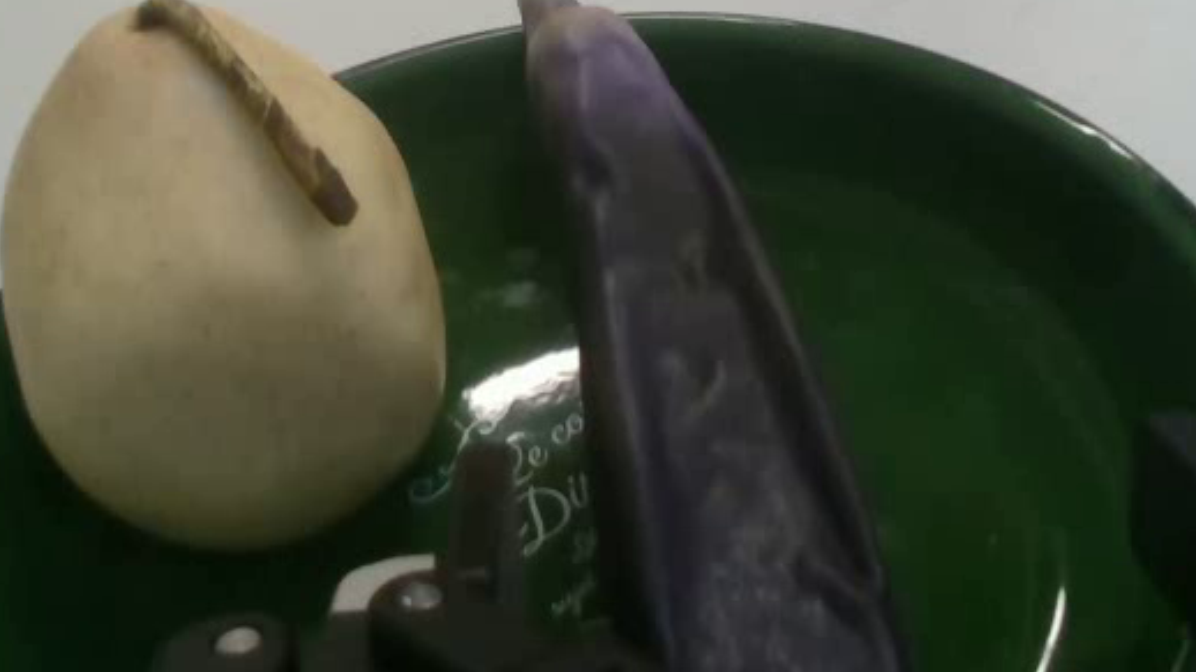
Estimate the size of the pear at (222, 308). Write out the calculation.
True size ≈ 8.8 cm
Endpoints: (146, 2), (281, 540)
Size in the image = sqrt((281 - 146)^2 + (540 - 2)^2) = 555 px
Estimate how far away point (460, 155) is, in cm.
30.0
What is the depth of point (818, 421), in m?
0.201
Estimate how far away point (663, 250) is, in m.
0.232
